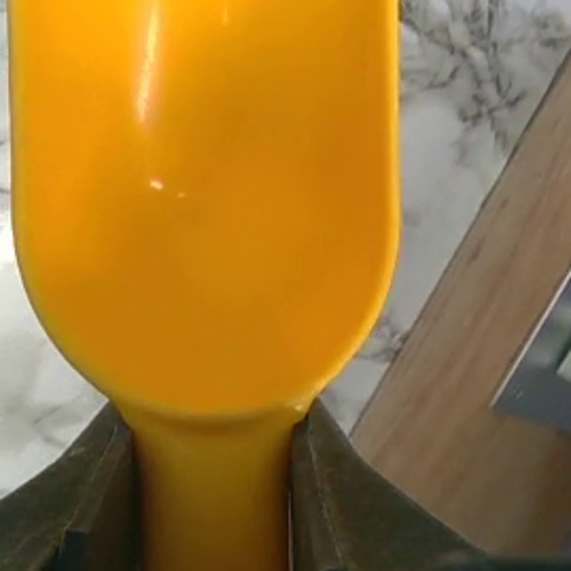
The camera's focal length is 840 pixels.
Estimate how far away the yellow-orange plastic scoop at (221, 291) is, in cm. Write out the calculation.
Physical size ≈ 5.5 cm
Edges: (31, 294), (384, 290)
Size in pixels = √((384 - 31)² + (294 - 290)²) = 353 px
Depth = focal length × physical size / size in pixels = 840 × 5.5 / 353 = 13.1 cm
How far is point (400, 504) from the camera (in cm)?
9.2
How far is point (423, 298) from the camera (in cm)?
39.1
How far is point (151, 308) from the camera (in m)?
0.131
